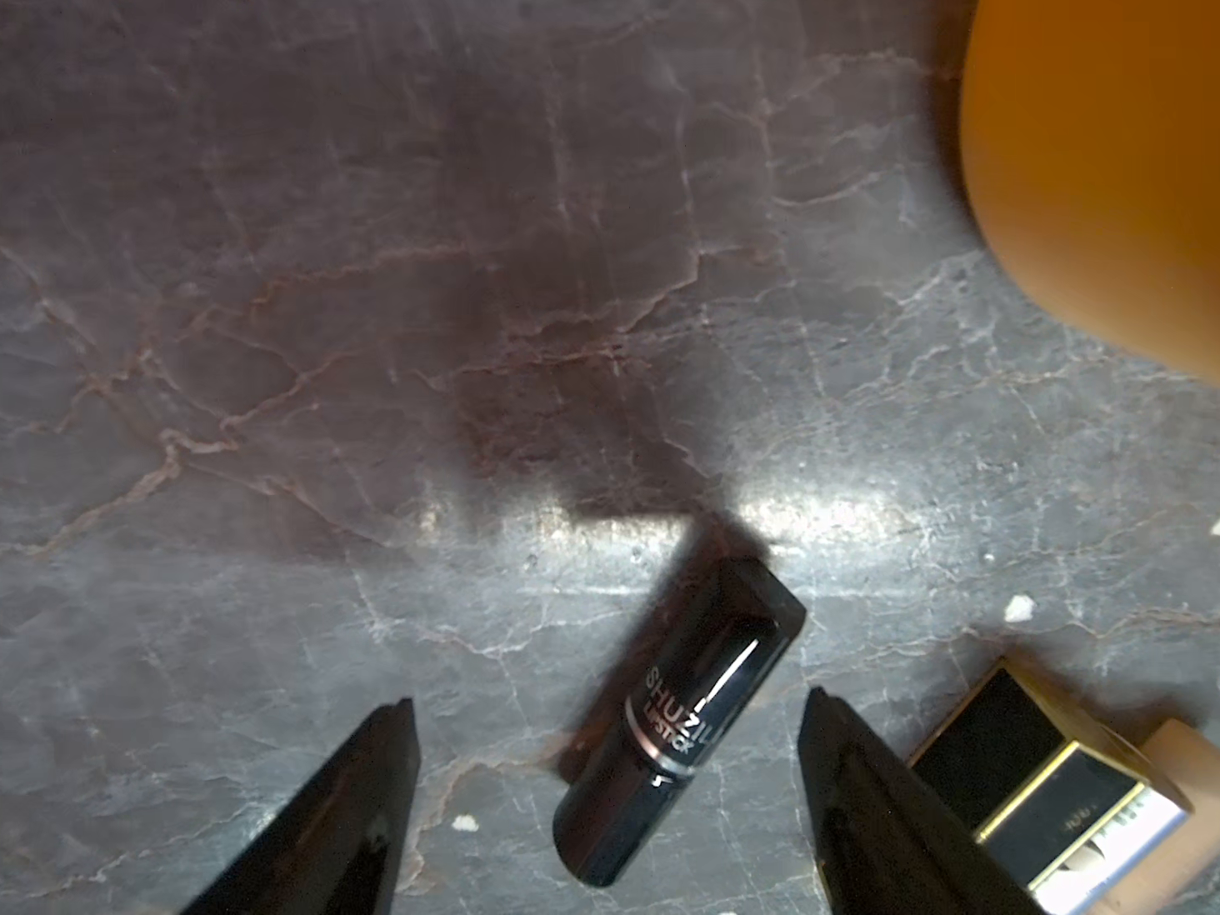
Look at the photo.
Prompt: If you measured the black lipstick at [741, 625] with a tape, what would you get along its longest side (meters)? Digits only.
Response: 0.075

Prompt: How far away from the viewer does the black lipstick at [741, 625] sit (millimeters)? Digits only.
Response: 106

